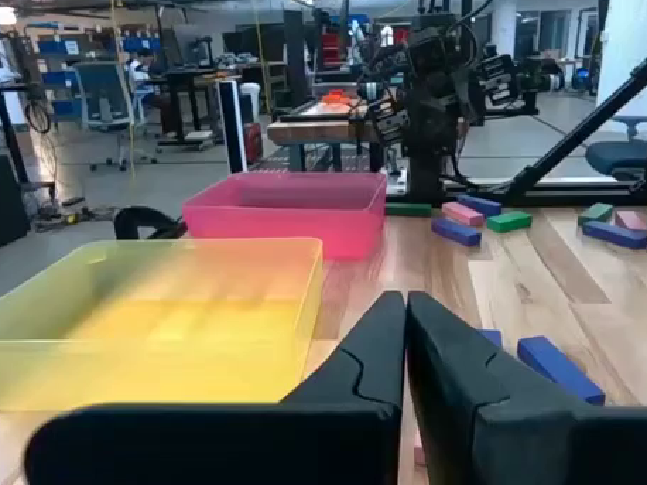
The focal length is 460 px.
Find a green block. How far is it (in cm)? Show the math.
Location: (514, 221)
Endpoints: (488, 227), (530, 216)
Span in pixels = √((530 - 488)² + (227 - 216)²) = 43 px
Real span ≈ 6.3 cm
Distance = focal length · real span / span in pixels = 460 · 6.3 / 43 = 67.4 cm
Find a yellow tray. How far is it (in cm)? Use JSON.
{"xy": [154, 321], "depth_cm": 45.5}
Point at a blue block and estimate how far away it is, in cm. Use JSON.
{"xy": [449, 229], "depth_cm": 62.5}
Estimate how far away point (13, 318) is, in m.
0.383
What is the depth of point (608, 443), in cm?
3.5
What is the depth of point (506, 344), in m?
0.400
